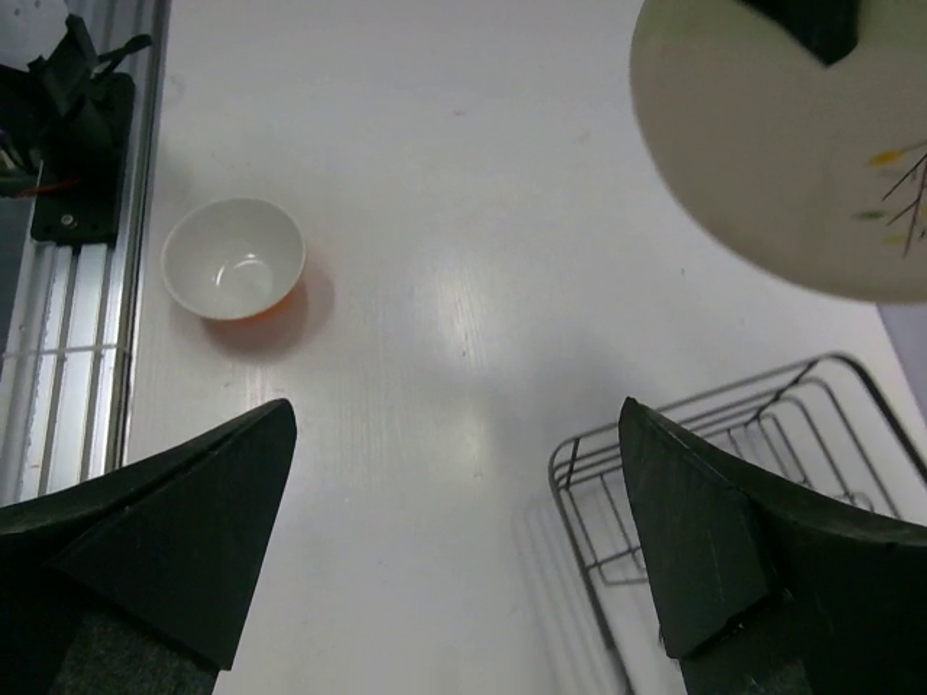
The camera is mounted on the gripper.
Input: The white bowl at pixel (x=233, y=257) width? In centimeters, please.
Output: To grasp the white bowl at pixel (x=233, y=257), the gripper must open about 11.5 cm.
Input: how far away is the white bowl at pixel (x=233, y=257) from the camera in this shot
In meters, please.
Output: Relative to the camera, the white bowl at pixel (x=233, y=257) sits at a depth of 0.505 m.
